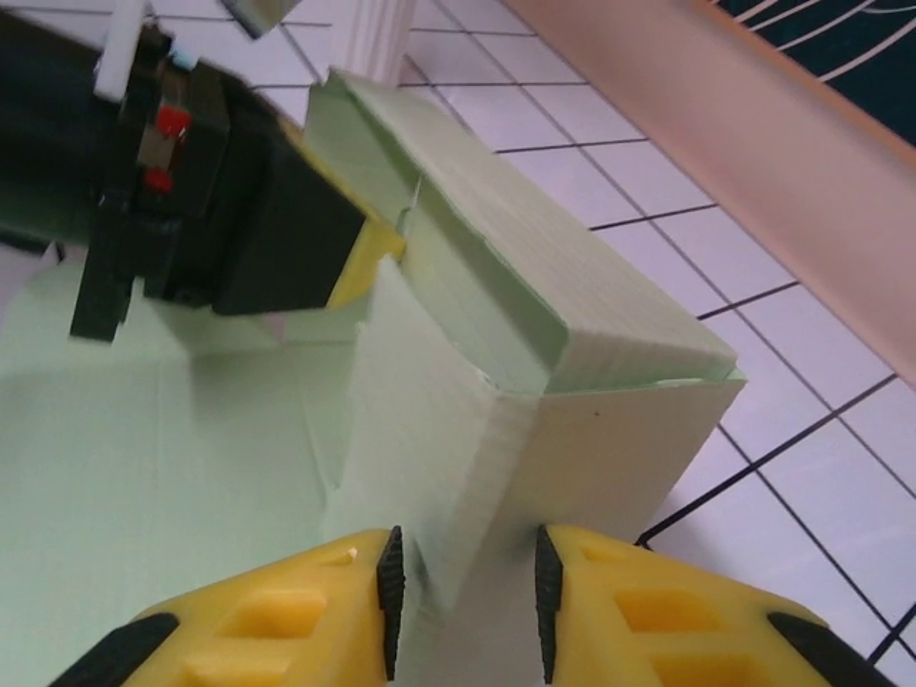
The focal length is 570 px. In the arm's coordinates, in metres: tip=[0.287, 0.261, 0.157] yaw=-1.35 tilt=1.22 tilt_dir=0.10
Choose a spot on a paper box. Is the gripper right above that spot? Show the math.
Paper box: pixel (244, 442)
Spot straight below the gripper: (434, 602)
Gap right in the image ~ -0.056 m
Gap up in the image ~ 0.089 m
Image right, in the arm's axes = (cos(yaw), sin(yaw)) = (cos(-1.35), sin(-1.35)) = (0.219, -0.976)
Image up, in the arm's axes = (-sin(yaw), cos(yaw)) = (0.976, 0.219)
Move = gap right * image right + gap up * image up = -0.056 * (0.219, -0.976) + 0.089 * (0.976, 0.219) = (0.075, 0.074) m
New position = tip + move = (0.287, 0.261) + (0.075, 0.074) = (0.362, 0.335) m
Distance to move = sqrt(0.075**2 + 0.074**2) = 0.105 m
Lined up (within 0.02 m)? 0.105 >= 0.02, so no
